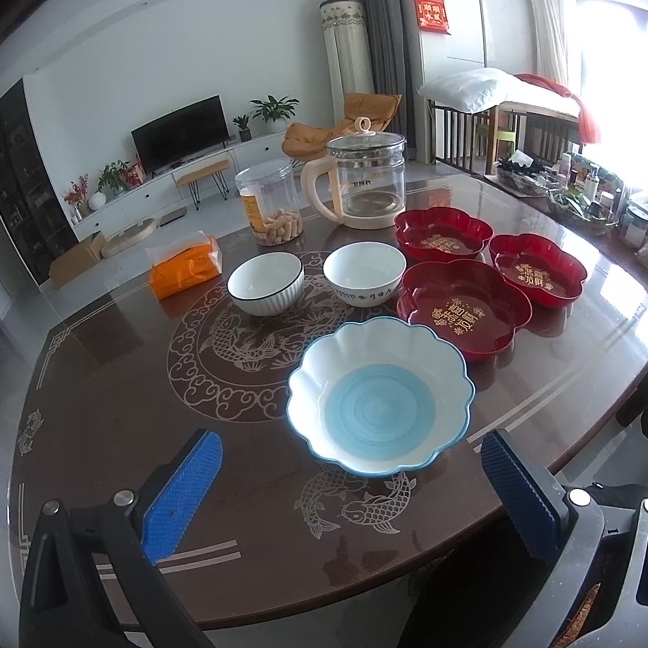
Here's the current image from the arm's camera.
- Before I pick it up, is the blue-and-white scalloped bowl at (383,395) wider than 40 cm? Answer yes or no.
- no
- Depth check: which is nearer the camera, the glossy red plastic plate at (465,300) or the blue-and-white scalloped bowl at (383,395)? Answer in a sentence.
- Comparing how far the glossy red plastic plate at (465,300) and the blue-and-white scalloped bowl at (383,395) are from the camera, the nearer is the blue-and-white scalloped bowl.
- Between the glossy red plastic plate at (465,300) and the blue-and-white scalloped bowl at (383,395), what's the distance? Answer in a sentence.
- The estimated distance from the blue-and-white scalloped bowl at (383,395) to the glossy red plastic plate at (465,300) is 19.2 cm.
